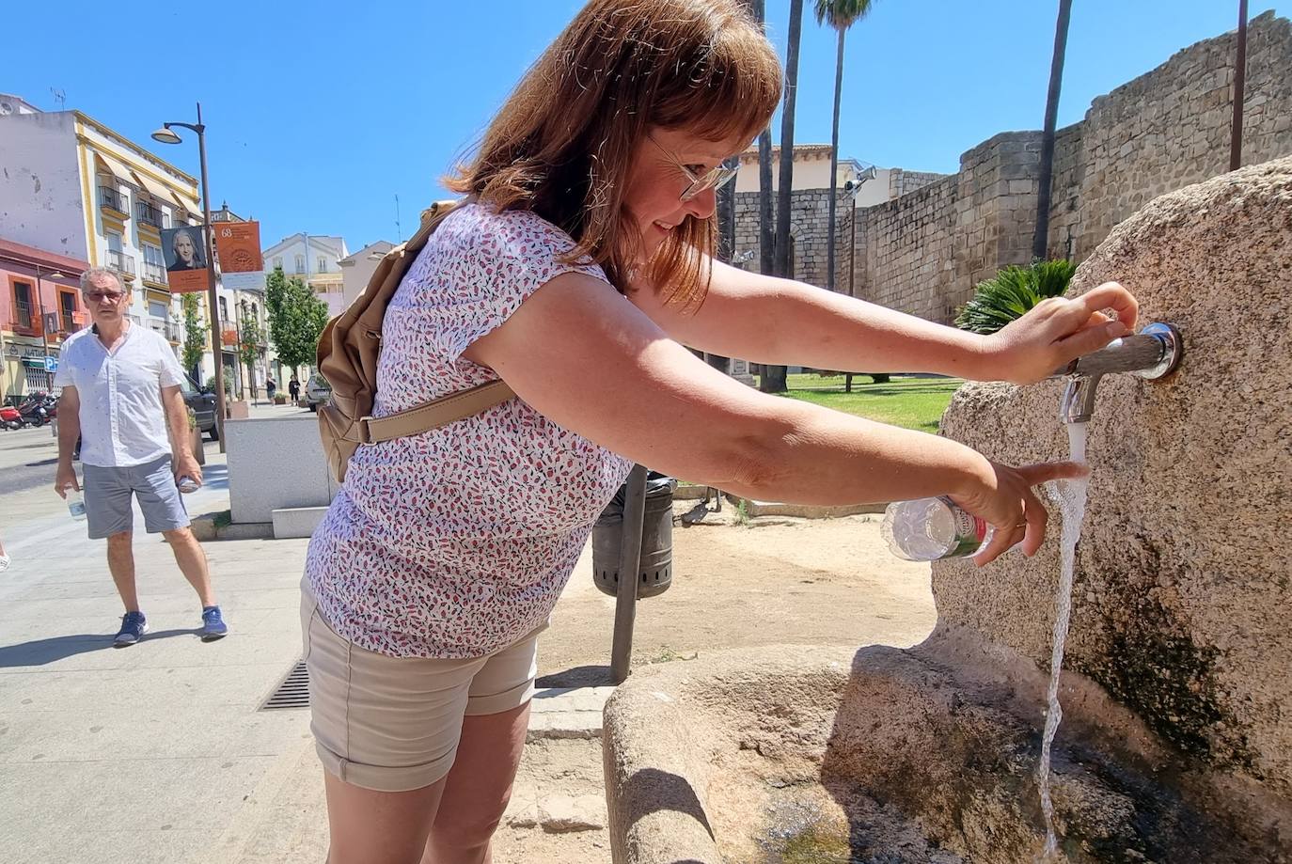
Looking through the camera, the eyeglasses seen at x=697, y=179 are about one hundred eighteen centimetres away.
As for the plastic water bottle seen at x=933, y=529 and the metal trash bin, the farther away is the metal trash bin.
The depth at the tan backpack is one hundred twenty-two centimetres.
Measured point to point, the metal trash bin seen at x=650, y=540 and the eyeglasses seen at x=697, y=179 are two hundred fifteen centimetres apart.
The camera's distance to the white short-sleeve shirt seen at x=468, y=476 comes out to one hundred fifteen centimetres.
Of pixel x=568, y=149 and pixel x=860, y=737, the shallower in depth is pixel x=568, y=149.
